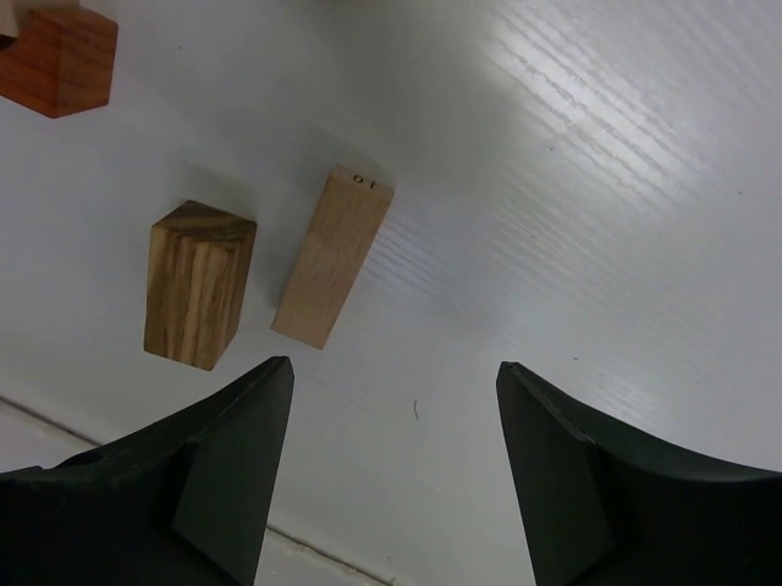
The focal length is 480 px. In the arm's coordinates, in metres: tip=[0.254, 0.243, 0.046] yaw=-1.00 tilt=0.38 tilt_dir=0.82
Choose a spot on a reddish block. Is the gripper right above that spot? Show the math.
Reddish block: at (55, 60)
Where the gripper would land: (406, 280)
Gap right in the image ≈ -0.105 m
Gap up in the image ≈ 0.085 m
Image right, in the arm's axes = (cos(yaw), sin(yaw)) = (cos(-1.00), sin(-1.00)) = (0.540, -0.841)
Image up, in the arm's axes = (-sin(yaw), cos(yaw)) = (0.841, 0.540)
Move = gap right · image right + gap up · image up = -0.105 · (0.540, -0.841) + 0.085 · (0.841, 0.540) = (0.015, 0.134) m
Goal = tip + move = (0.254, 0.243) + (0.015, 0.134) = (0.269, 0.377) m
Length of the move = √(0.015² + 0.134²) = 0.135 m
Lined up (within 0.02 m)? 0.135 ≥ 0.02, so no
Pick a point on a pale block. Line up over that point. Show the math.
Pale block: at (334, 255)
Where the gripper would land: (406, 280)
Gap right in the image ≈ -0.027 m
Gap up in the image ≈ 0.016 m
Image right, in the arm's axes = (cos(yaw), sin(yaw)) = (cos(-1.00), sin(-1.00)) = (0.540, -0.841)
Image up, in the arm's axes = (-sin(yaw), cos(yaw)) = (0.841, 0.540)
Move = gap right · image right + gap up · image up = -0.027 · (0.540, -0.841) + 0.016 · (0.841, 0.540) = (-0.001, 0.031) m
Goal = tip + move = (0.254, 0.243) + (-0.001, 0.031) = (0.253, 0.274) m
Length of the move = √((-0.001)² + 0.031²) = 0.031 m
Lined up to begin with (within 0.02 m)? 0.031 ≥ 0.02, so no
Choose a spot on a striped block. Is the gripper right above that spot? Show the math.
Striped block: at (198, 283)
Where the gripper would land: (406, 280)
Gap right in the image ≈ -0.076 m
Gap up in the image ≈ 0.009 m
Image right, in the arm's axes = (cos(yaw), sin(yaw)) = (cos(-1.00), sin(-1.00)) = (0.540, -0.841)
Image up, in the arm's axes = (-sin(yaw), cos(yaw)) = (0.841, 0.540)
Move = gap right · image right + gap up · image up = -0.076 · (0.540, -0.841) + 0.009 · (0.841, 0.540) = (-0.033, 0.069) m
Goal = tip + move = (0.254, 0.243) + (-0.033, 0.069) = (0.221, 0.312) m
Length of the move = √((-0.033)² + 0.069²) = 0.076 m
Lined up (within 0.02 m)? 0.076 ≥ 0.02, so no
